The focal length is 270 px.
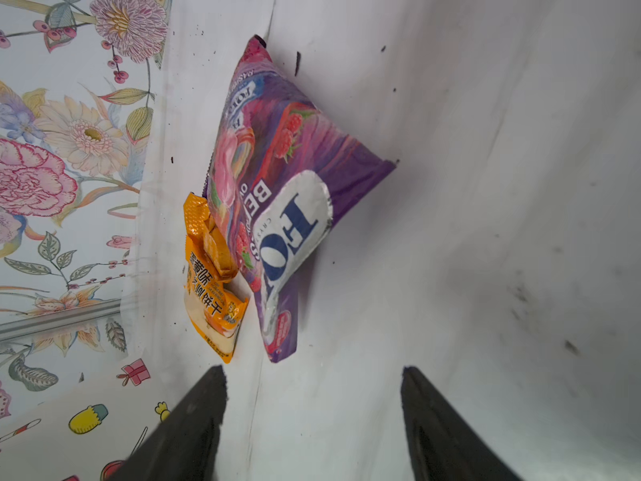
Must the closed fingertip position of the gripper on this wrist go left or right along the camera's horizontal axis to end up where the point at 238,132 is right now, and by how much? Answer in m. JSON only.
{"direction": "left", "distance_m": 0.042}

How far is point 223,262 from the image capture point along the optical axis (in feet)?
0.75

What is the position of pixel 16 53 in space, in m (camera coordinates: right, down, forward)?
(-0.382, -0.219, 0.311)

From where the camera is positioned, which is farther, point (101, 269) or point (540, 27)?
point (101, 269)

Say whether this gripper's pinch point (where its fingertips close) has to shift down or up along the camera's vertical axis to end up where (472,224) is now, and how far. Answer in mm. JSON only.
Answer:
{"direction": "up", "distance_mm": 52}

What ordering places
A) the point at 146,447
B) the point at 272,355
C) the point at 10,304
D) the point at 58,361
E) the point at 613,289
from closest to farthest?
1. the point at 146,447
2. the point at 613,289
3. the point at 272,355
4. the point at 10,304
5. the point at 58,361

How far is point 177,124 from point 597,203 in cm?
37.7

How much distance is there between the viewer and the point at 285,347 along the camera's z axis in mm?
164

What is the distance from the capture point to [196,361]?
34.1cm

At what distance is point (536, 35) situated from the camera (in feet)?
0.29

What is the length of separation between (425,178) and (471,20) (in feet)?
0.18

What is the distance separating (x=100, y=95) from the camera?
38.5 cm

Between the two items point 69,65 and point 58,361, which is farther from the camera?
point 58,361

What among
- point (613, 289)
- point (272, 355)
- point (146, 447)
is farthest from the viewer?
point (272, 355)

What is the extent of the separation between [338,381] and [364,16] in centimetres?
18.9

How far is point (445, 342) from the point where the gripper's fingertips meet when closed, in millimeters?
63

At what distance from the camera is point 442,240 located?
0.382 ft

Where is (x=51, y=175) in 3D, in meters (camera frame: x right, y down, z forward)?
(-0.461, -0.105, 0.438)

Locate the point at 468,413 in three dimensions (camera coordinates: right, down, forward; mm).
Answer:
(61, 66, 117)

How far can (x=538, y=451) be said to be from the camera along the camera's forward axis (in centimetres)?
10.1

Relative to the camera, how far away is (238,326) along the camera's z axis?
24.2cm

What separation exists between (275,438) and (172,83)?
0.38m

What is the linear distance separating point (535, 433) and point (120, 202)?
0.68 meters

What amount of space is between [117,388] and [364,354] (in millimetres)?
318

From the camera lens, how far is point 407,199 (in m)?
0.13

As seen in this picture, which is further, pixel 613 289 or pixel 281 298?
pixel 281 298

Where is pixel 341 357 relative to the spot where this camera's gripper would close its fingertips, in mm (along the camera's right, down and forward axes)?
(17, 19, 68)
